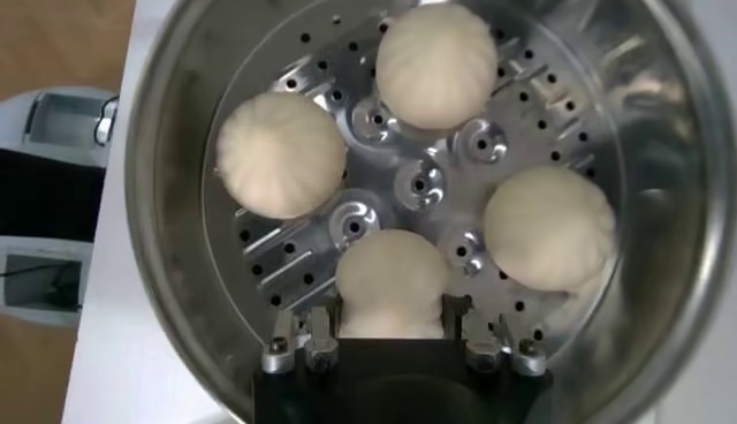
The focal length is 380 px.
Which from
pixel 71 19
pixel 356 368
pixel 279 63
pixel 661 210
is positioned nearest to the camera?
pixel 356 368

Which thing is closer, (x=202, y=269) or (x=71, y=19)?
(x=202, y=269)

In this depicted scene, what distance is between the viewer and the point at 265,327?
24.6cm

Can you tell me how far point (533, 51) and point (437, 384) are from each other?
22.0cm

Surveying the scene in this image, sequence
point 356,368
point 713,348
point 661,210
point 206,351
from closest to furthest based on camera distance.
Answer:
point 356,368 < point 206,351 < point 661,210 < point 713,348

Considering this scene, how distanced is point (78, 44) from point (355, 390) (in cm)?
150.7

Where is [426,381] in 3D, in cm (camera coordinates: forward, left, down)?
(13.6, -1.9, 6.1)

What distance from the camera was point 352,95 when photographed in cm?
24.7

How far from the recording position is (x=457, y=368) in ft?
0.490

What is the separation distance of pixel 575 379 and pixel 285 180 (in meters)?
0.190

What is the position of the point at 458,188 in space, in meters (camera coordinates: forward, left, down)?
(0.243, -0.056, -0.016)

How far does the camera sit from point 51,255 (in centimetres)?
85.9

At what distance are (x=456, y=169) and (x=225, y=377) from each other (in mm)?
176

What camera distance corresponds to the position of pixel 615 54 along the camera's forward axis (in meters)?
0.215

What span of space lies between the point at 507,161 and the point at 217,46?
18.8cm

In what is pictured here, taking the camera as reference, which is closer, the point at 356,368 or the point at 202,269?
the point at 356,368

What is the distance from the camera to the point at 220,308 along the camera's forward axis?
21.4cm

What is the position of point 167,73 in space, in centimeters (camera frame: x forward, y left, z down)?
(18.0, 9.9, -6.8)

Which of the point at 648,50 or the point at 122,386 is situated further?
the point at 122,386

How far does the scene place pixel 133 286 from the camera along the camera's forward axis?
37.6 cm

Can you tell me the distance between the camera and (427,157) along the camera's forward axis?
0.244 meters

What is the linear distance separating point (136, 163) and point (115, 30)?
1330 mm

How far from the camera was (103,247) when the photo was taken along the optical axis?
14.92 inches
